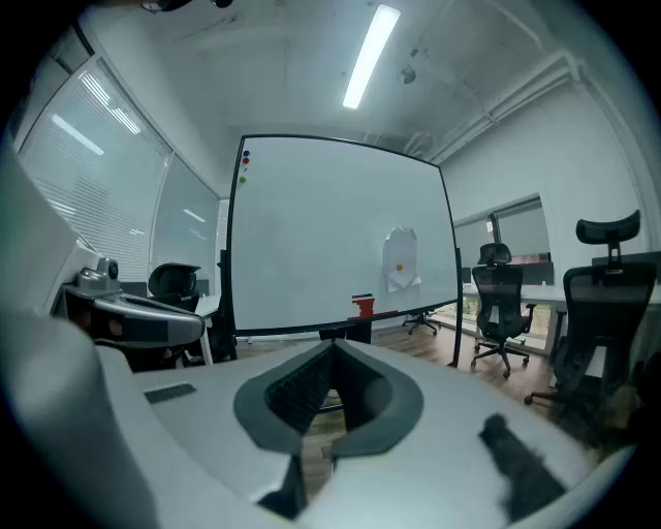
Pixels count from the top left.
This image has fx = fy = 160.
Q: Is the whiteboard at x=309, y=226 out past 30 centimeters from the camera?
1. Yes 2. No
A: 1.
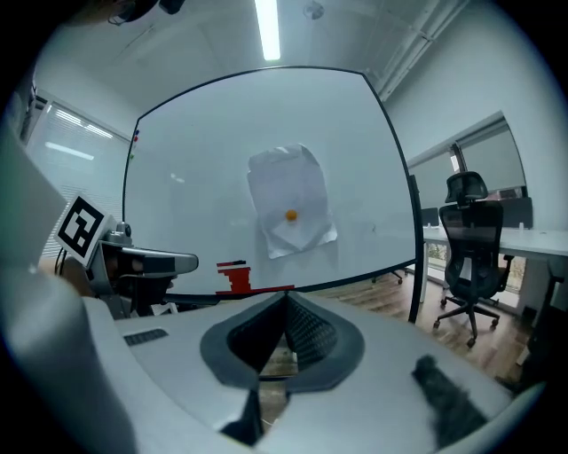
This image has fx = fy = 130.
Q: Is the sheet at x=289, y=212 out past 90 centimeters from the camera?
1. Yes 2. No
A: 2.
